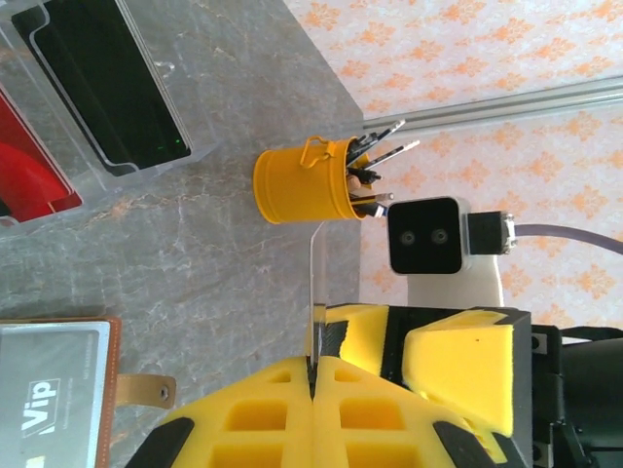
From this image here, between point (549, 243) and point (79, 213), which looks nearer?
point (79, 213)

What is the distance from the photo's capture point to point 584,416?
0.663ft

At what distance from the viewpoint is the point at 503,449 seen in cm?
12.6

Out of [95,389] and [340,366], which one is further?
[95,389]

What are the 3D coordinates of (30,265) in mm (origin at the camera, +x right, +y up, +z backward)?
(-168, -19, -231)

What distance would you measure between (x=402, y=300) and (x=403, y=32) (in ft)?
1.577

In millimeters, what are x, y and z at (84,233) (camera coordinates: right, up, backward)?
(-153, 1, -262)

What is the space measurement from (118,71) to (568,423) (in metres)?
0.304

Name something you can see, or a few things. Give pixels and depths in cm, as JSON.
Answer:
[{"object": "yellow pen pot", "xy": [297, 185], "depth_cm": 42.1}, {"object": "grey card", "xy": [49, 409], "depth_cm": 22.4}, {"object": "reddish-brown card holder", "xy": [111, 389], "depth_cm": 26.2}]

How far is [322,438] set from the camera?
58 millimetres

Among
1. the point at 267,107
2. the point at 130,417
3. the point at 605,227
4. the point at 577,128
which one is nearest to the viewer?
the point at 130,417

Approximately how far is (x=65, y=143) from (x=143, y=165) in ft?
0.132

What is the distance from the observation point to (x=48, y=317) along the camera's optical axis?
0.784ft

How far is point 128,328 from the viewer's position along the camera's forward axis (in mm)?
291

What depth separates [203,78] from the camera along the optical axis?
1.232 ft

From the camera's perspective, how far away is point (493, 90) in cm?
72.6

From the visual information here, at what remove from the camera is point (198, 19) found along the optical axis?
369 mm

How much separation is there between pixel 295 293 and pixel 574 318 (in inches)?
19.21
